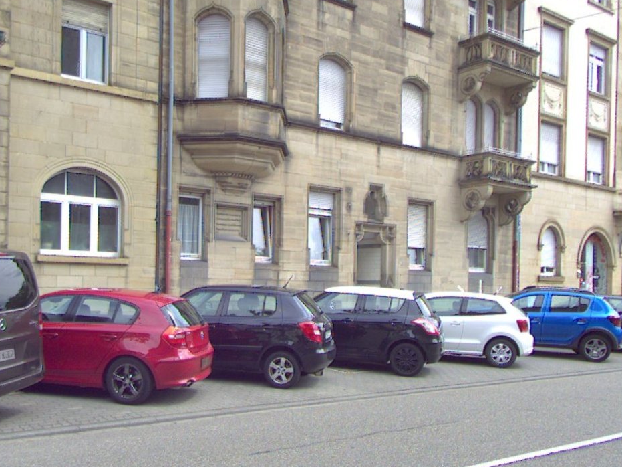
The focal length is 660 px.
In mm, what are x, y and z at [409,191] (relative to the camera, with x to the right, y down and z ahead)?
(2996, -1259, 21795)

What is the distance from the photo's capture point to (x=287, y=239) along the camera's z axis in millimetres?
18163

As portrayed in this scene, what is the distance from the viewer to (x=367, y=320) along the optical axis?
12.4 meters

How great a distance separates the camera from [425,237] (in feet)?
73.7

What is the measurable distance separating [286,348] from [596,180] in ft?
79.3

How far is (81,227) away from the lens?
14675mm

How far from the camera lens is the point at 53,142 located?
536 inches

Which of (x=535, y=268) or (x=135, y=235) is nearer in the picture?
(x=135, y=235)

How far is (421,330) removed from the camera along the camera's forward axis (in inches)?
483

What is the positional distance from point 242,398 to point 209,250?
812 cm

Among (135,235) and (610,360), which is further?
(610,360)

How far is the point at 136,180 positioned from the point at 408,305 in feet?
22.3

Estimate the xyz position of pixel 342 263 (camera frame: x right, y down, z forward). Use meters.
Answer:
(0.85, 0.84, 19.58)

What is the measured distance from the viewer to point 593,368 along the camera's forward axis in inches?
568

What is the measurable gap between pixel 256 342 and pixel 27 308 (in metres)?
4.07

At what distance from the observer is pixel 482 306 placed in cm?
1456

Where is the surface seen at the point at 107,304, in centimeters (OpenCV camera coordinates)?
(-300, 99, 933)

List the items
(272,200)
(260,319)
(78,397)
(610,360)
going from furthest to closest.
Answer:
1. (272,200)
2. (610,360)
3. (260,319)
4. (78,397)

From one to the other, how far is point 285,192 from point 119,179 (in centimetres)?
505

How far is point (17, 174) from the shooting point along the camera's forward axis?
42.9 feet

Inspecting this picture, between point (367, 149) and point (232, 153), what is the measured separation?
18.6ft

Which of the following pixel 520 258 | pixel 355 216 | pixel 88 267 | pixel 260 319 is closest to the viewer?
pixel 260 319

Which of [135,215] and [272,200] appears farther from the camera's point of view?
[272,200]
